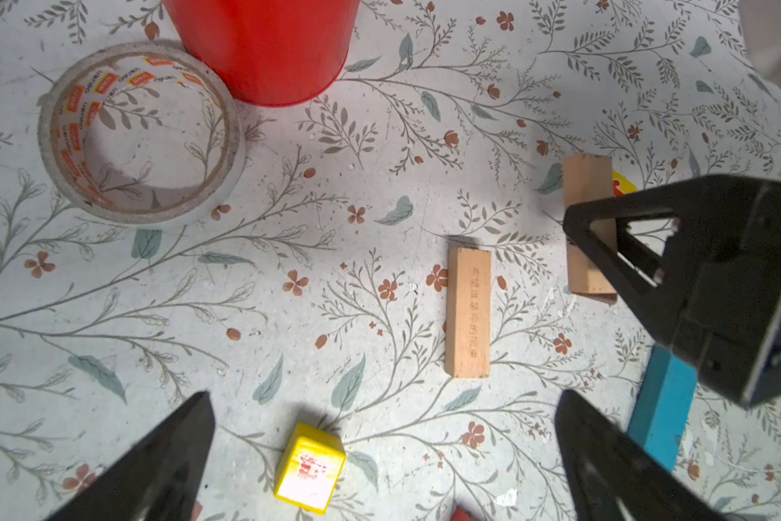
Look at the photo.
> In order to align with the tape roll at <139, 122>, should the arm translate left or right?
Left.
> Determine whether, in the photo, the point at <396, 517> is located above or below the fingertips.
Below.
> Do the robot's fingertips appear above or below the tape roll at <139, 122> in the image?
Below.
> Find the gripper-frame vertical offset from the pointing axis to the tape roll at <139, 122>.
4.2 centimetres up.
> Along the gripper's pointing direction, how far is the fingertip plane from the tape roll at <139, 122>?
14.1 centimetres.
